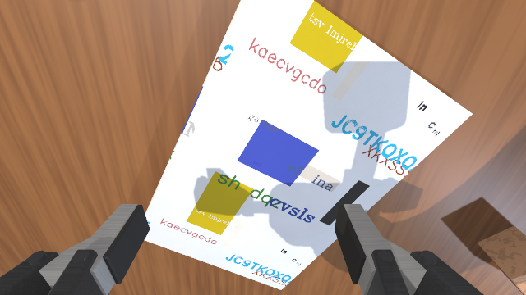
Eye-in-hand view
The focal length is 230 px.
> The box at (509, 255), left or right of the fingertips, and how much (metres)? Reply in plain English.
I'd say 0.230 m right.
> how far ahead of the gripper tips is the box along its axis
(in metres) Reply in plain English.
It's 0.054 m.
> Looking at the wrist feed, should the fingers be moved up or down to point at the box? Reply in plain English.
Camera frame says down.
